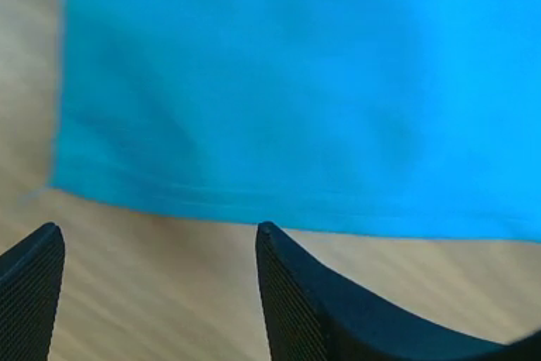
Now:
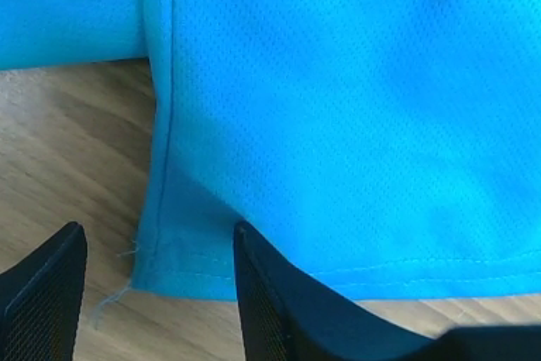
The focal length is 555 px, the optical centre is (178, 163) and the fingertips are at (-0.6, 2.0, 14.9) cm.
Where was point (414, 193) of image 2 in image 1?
[300, 123]
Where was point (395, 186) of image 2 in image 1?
[276, 116]
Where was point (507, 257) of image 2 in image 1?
[388, 197]
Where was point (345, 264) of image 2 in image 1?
[239, 185]
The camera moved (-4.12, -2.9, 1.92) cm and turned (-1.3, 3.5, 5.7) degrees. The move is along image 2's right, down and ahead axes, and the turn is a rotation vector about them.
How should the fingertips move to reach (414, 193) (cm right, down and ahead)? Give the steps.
Same point in image 1: (300, 123)
Lens distortion: small
Corrected for the turn = (300, 123) rotated by (1.3, -3.5, -5.7) degrees = (260, 101)
Disparity in x = 260 - 414 = -154 px
Pixels from centre = 260 - 178 = 82 px
Depth = (focal length × move right - pixels from centre × move ahead) / disparity = (555 × (-4.12) - 82 × 1.92) / (-154) = (-2286.6 - 157.44) / (-154) = -2444.04 / (-154) = 15.9 cm
Right of the camera = (x - centre x) × depth / focal length = (414 - 178) × 15.9 / 555 = 6.8 cm
Down from the camera = (y - centre y) × depth / focal length = (193 - 163) × 15.9 / 555 = 0.9 cm
Offset = (right, down, depth) - fingertips = (6.8, 0.9, 15.9) - (-0.6, 2.0, 14.9) = (7.4, -1.1, 1.0) cm
Is that point where the fingertips would close? no
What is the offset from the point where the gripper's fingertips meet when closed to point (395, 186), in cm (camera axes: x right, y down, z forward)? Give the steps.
Same point in image 1: (276, 116)
Lens distortion: small
Corrected for the turn = (276, 116) rotated by (1.3, -3.5, -5.7) degrees = (236, 96)
Disparity in x = 236 - 395 = -159 px
Pixels from centre = 236 - 178 = 58 px
Depth = (focal length × move right - pixels from centre × move ahead) / disparity = (555 × (-4.12) - 58 × 1.92) / (-159) = (-2286.6 - 111.36) / (-159) = -2397.96 / (-159) = 15.1 cm
Right of the camera = (x - centre x) × depth / focal length = (395 - 178) × 15.1 / 555 = 5.9 cm
Down from the camera = (y - centre y) × depth / focal length = (186 - 163) × 15.1 / 555 = 0.6 cm
Offset = (right, down, depth) - fingertips = (5.9, 0.6, 15.1) - (-0.6, 2.0, 14.9) = (6.5, -1.4, 0.2) cm
Is that point where the fingertips would close? no
